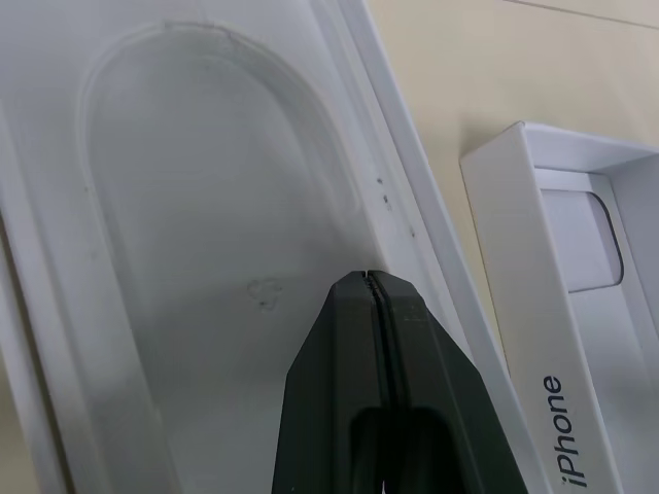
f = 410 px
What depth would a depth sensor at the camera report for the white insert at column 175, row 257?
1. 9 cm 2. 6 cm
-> 1.
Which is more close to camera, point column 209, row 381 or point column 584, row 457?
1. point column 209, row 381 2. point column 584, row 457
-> 1.
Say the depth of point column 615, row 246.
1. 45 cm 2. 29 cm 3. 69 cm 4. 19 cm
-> 4.
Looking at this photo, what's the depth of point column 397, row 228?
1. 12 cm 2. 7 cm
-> 1.
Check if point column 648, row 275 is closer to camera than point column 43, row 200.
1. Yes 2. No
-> 2.
